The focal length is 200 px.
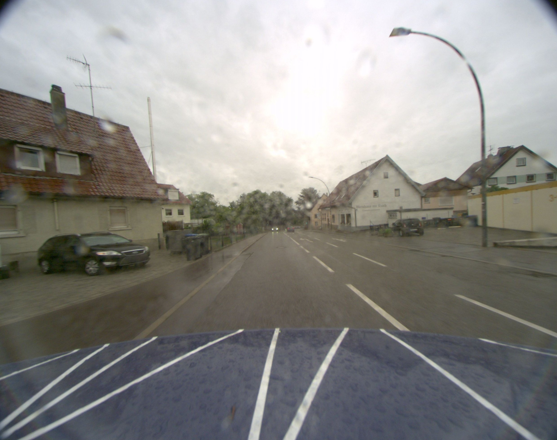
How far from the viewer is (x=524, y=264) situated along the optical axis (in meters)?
6.66

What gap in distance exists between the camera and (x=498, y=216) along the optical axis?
1647cm

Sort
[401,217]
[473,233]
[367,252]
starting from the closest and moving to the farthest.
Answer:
1. [367,252]
2. [473,233]
3. [401,217]

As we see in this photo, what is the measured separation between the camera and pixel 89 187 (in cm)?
1102

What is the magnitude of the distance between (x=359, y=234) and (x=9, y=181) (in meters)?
27.2

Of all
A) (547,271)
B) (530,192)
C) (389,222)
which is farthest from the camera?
(389,222)

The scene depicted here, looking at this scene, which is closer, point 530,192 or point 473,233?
point 530,192

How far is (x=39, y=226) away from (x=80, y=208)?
1663 millimetres

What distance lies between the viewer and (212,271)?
734 centimetres

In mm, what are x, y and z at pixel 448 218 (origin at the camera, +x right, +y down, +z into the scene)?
(17819, -152, 21480)

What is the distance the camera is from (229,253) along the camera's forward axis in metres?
11.2

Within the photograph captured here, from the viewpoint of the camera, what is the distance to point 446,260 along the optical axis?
816 centimetres

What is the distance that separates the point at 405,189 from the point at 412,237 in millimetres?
15692

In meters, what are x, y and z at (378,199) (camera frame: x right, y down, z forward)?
(14.14, -2.81, 29.13)

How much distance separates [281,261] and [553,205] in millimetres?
15576

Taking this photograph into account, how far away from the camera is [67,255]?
7.20 metres

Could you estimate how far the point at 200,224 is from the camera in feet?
117

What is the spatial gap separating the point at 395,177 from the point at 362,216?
7.16 meters

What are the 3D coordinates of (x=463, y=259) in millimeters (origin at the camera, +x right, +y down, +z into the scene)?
(7395, 1581, 8156)

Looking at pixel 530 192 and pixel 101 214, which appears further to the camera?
pixel 530 192

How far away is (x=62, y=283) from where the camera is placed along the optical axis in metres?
6.50

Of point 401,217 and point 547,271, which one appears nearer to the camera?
point 547,271

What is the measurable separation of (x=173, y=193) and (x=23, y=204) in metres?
24.5
